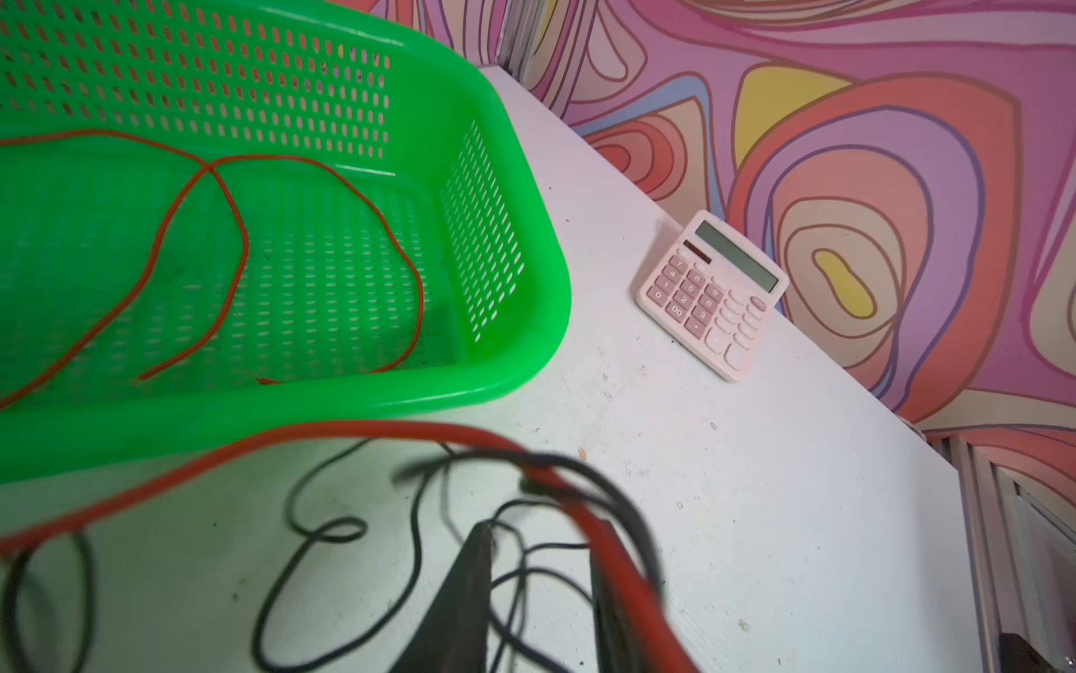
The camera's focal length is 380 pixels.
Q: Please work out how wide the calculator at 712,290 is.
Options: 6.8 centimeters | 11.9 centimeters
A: 11.9 centimeters
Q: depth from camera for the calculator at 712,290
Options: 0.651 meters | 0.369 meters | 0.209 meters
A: 0.369 meters
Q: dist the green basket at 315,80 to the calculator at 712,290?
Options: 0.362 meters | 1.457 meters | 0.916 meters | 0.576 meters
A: 0.362 meters
